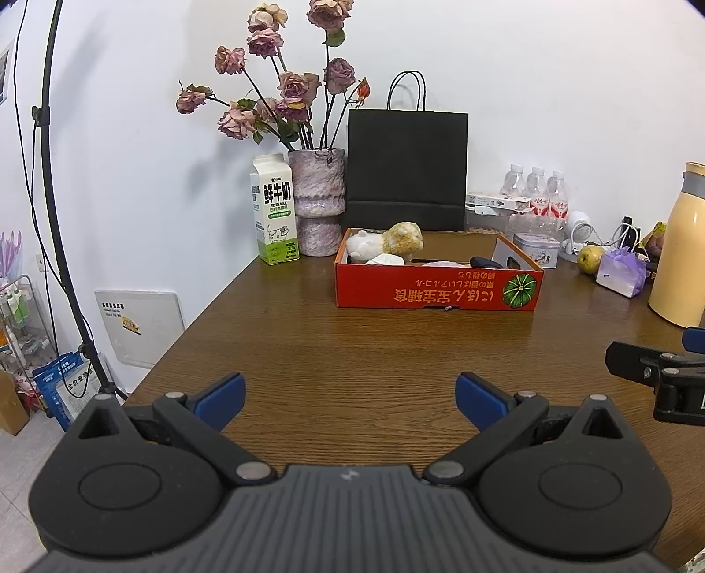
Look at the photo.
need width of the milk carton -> 8.6cm
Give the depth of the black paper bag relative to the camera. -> 64.8cm
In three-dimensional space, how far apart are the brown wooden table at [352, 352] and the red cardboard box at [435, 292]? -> 16.6cm
